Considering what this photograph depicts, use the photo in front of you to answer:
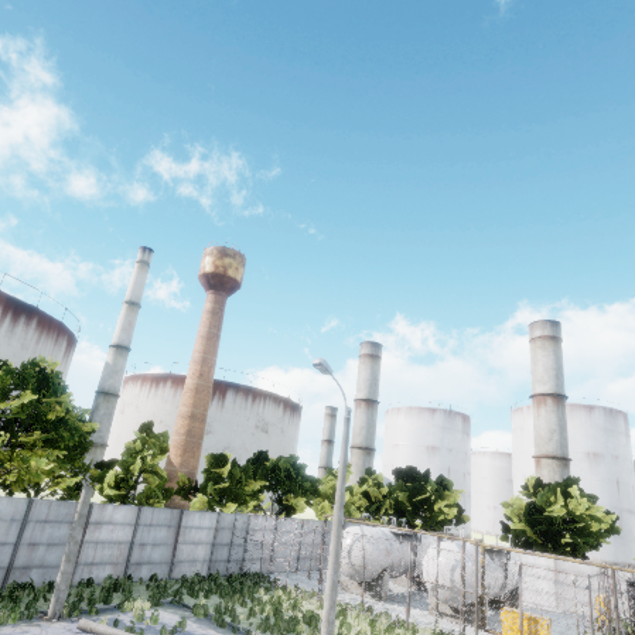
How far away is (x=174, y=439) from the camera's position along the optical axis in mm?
65254

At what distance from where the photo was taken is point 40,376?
21.0m

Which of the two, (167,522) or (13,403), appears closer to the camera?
(13,403)

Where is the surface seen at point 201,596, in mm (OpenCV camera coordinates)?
(-5952, 14257, 22040)

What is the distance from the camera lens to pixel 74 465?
86.4 feet

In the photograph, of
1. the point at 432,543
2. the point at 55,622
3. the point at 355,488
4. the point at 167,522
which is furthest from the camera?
the point at 355,488

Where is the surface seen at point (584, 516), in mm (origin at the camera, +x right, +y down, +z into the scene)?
(22064, 16789, 38226)

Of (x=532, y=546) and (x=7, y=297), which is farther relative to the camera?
(x=7, y=297)

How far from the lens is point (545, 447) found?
7884cm

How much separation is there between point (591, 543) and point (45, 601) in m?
40.2

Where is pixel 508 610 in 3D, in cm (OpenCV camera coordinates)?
(791, 1234, 1885)

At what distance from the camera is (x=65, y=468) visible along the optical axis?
2718cm

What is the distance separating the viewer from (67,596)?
17.4 meters

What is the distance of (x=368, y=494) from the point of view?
154 feet

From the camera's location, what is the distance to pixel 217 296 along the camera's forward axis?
74372 mm

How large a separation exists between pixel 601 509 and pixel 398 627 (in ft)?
81.2

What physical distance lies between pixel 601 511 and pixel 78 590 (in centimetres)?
4095

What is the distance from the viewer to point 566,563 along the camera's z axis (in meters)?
34.2

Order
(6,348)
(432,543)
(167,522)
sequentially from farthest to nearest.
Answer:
(6,348)
(432,543)
(167,522)

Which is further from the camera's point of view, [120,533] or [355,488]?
[355,488]

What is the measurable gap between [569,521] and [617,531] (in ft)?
13.4

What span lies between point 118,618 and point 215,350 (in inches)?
2242

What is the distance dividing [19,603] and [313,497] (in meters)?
25.9
